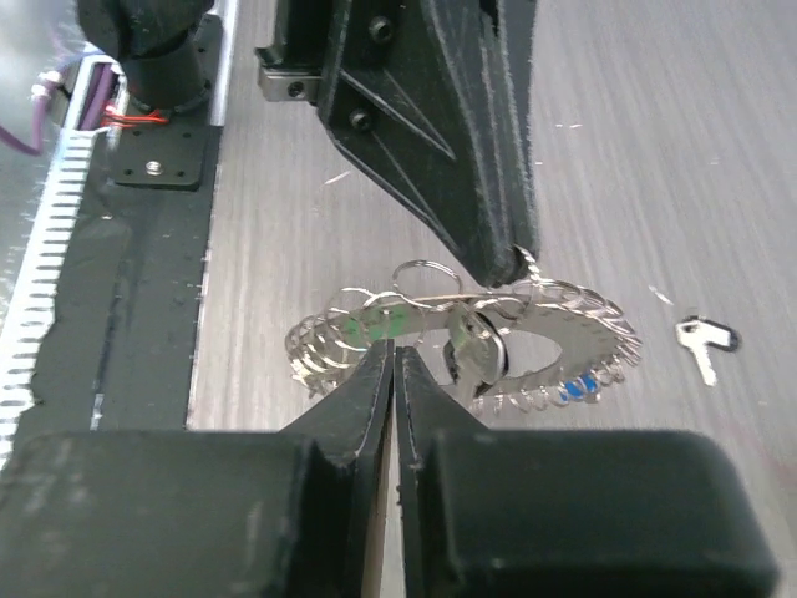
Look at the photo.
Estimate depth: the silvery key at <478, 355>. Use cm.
16

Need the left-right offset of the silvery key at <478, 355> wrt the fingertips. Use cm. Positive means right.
3

